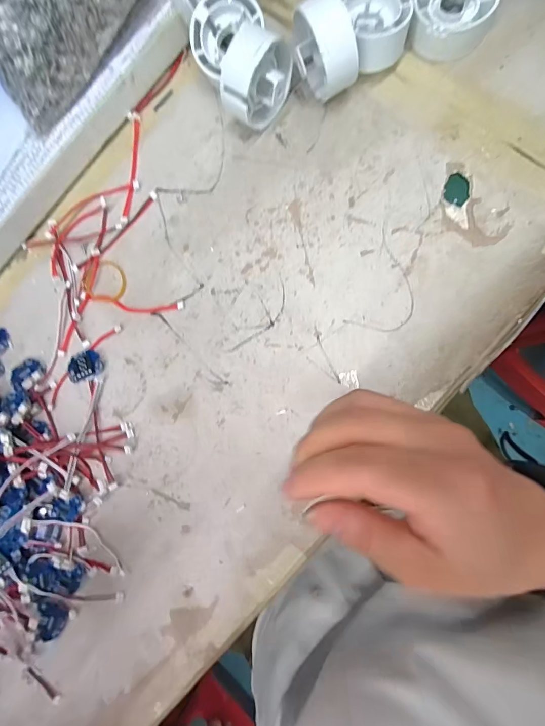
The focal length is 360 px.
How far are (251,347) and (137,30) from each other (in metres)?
0.255

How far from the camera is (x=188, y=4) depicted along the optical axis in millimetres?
253

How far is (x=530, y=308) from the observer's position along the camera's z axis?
0.236 meters

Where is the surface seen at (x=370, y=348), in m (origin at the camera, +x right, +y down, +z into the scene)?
(0.068, -0.010, 0.246)

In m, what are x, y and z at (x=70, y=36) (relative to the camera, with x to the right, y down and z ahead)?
(-0.136, -0.219, 0.240)

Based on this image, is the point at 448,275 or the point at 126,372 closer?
the point at 448,275

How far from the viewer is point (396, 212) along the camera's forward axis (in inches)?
9.94

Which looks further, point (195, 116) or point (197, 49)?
point (195, 116)

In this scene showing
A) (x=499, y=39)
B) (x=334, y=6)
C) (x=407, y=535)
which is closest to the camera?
(x=407, y=535)

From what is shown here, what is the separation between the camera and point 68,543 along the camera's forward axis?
0.264 m

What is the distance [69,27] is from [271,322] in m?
0.236

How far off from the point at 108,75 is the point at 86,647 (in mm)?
425

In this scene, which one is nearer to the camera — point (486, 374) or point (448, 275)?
point (448, 275)

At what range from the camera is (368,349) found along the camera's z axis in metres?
0.247

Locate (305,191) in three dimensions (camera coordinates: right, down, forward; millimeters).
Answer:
(25, -128, 266)

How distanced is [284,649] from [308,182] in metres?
0.400

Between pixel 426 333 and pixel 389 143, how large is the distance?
142 millimetres

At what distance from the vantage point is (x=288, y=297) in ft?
0.854

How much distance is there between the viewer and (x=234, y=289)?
10.57 inches

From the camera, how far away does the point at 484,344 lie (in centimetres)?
23.5

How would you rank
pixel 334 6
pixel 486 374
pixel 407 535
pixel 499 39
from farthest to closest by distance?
1. pixel 486 374
2. pixel 499 39
3. pixel 334 6
4. pixel 407 535

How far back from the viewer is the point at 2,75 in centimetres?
25.0

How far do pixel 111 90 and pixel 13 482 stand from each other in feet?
0.993
